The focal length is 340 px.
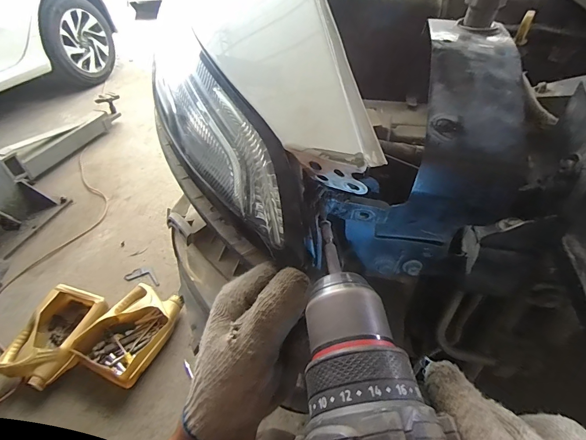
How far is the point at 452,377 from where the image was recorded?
0.527 ft

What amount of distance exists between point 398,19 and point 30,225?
1.71m

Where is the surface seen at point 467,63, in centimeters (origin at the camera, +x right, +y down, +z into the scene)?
(12.2, -11.0, 24.5)

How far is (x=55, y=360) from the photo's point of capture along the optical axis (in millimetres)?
974

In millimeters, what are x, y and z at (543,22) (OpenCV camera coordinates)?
(353, -279, 497)

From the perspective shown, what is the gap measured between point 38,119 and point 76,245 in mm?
1402

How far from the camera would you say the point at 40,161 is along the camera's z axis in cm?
176.0

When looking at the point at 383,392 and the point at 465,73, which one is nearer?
the point at 383,392

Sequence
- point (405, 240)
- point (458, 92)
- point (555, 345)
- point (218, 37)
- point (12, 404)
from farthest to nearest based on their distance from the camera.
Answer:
1. point (12, 404)
2. point (218, 37)
3. point (555, 345)
4. point (405, 240)
5. point (458, 92)

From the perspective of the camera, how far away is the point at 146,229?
1.45 m

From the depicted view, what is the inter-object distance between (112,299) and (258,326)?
1.22m

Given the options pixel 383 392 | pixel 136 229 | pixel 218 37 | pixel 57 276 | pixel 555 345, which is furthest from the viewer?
pixel 136 229

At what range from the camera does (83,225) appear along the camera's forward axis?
1501 mm

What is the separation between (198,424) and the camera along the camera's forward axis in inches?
8.70

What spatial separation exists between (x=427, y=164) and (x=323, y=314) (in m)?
0.12

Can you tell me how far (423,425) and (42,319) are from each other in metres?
1.33

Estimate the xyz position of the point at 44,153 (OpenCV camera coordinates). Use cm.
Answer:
(-132.6, -35.6, 177.2)

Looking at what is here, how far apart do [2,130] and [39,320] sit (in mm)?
1674

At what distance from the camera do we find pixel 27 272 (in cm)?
129.8

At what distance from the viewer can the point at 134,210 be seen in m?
1.55

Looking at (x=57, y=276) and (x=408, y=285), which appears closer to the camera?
(x=408, y=285)

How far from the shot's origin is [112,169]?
5.780ft

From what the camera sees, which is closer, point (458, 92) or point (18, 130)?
point (458, 92)
